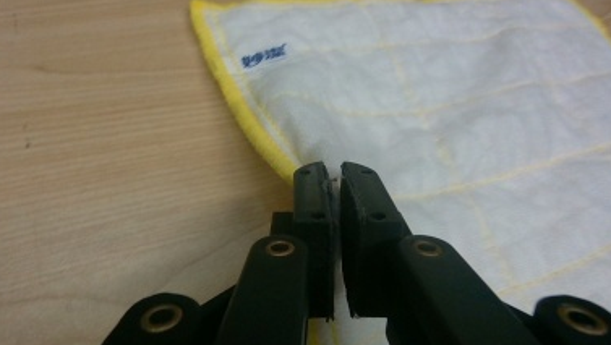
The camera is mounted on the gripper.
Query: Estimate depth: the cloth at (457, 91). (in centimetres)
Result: About 19.1 cm.
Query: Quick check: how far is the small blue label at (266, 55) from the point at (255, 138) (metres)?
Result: About 0.053 m apart.
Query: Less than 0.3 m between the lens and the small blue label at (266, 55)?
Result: yes
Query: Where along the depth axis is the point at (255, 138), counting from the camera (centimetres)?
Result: 14.1 cm from the camera.
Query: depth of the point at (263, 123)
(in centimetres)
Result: The point at (263, 123) sits about 14.3 cm away.
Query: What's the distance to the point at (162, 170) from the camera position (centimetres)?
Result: Depth: 13.4 cm.
